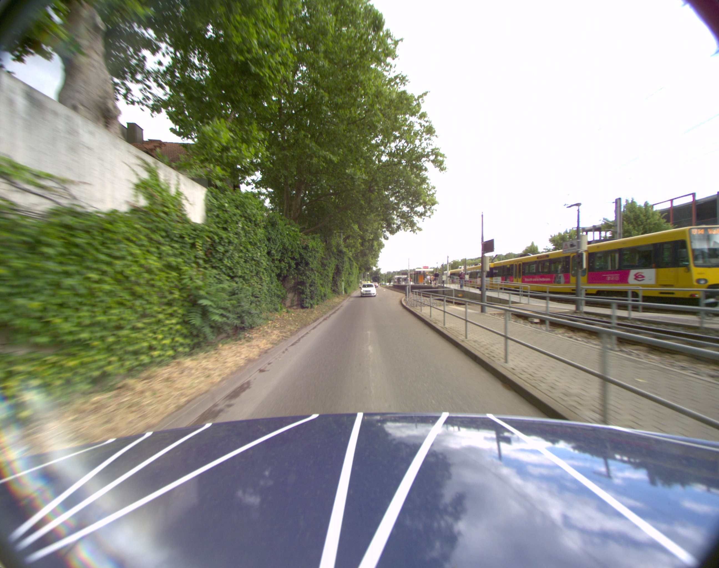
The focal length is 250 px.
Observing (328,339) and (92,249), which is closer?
(92,249)

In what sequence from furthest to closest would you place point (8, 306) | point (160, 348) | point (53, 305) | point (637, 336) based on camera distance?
point (637, 336) → point (160, 348) → point (53, 305) → point (8, 306)

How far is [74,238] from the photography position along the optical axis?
2.90 metres

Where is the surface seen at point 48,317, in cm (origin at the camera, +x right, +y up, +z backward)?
(-326, -32, -263)

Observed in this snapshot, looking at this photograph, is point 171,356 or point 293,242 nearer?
point 171,356

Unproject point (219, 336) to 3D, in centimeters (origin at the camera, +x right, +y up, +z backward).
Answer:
(-307, -109, -550)

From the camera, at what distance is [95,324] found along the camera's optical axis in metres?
3.12

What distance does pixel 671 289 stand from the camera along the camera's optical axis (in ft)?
36.9

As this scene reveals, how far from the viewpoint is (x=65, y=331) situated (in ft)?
9.24

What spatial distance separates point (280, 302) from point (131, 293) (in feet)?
26.9

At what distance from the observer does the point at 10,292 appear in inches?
92.7

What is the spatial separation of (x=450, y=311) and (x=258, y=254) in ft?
28.9

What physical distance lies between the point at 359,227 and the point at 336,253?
445 cm

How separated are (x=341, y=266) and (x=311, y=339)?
53.3 feet

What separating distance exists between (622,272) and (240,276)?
18.3 m

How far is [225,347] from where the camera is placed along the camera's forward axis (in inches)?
229

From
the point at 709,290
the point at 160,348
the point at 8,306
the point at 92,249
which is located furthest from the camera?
the point at 709,290

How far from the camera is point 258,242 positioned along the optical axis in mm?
7152

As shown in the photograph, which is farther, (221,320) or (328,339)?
(328,339)

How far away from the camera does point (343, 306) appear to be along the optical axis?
17.9m

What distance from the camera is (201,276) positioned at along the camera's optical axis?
5.27 m

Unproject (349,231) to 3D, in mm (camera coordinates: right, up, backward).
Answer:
(-917, 4641, -21180)

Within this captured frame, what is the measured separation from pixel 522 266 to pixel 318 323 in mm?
20646
